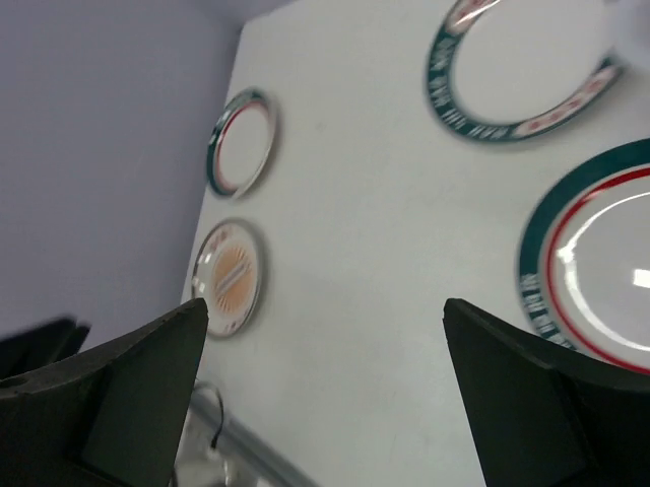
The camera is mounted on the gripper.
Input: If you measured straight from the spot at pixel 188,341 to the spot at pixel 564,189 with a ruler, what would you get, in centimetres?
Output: about 32.7 cm
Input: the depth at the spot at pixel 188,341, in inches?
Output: about 5.0 in
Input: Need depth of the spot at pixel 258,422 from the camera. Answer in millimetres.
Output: about 561 mm
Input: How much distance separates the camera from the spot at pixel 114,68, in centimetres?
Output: about 67.4 cm
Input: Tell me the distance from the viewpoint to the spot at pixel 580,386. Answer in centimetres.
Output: about 7.0 cm
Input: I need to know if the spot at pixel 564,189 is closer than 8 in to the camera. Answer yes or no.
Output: no
